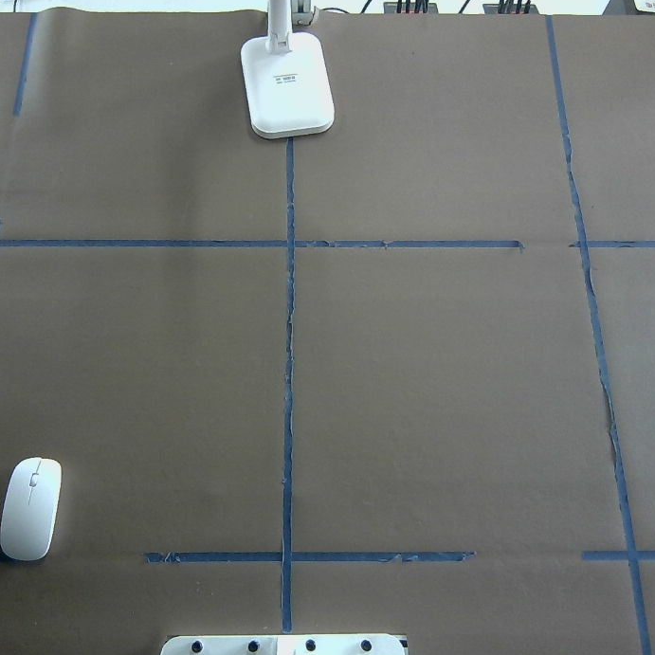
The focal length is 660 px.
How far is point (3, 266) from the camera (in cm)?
88.7
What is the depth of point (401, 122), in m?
0.975
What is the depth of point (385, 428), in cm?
81.3
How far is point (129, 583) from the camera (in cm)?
74.6
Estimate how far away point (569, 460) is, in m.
0.796
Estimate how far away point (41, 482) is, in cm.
76.2
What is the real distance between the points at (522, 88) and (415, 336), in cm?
43.8
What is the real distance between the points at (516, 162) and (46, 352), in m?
0.697
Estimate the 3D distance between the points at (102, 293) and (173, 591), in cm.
38.4
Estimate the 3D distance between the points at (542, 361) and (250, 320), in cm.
38.1
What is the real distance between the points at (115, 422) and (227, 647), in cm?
29.3
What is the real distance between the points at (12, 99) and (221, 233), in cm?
39.3
